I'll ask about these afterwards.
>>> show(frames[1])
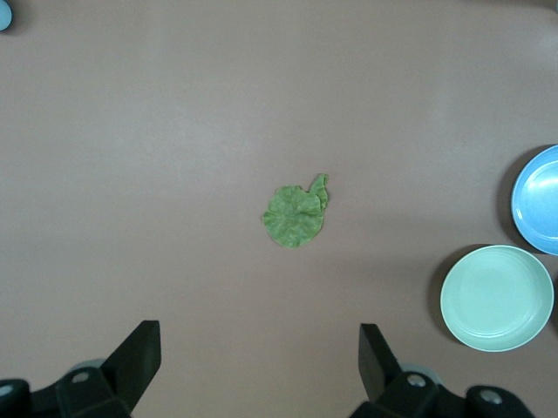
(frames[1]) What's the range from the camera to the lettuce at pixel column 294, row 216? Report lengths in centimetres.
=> 61.7 centimetres
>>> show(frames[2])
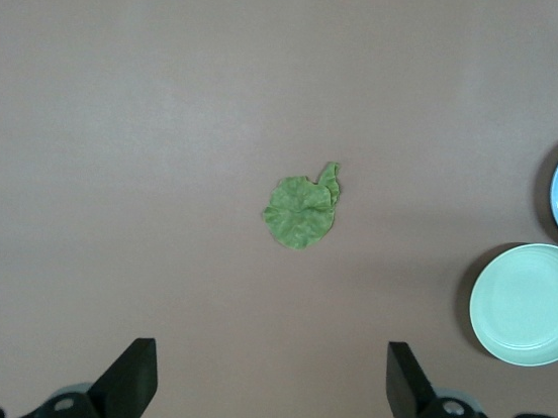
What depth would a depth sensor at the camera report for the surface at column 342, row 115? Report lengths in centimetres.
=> 59.8 centimetres
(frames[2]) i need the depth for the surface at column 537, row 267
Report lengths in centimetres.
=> 59.6 centimetres
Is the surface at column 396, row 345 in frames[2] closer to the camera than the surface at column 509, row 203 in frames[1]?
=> Yes
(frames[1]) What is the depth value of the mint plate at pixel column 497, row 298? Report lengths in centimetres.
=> 61.6 centimetres
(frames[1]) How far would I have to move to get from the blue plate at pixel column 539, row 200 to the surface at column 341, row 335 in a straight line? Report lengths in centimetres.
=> 43.2 centimetres
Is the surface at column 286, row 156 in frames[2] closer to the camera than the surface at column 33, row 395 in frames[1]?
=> No
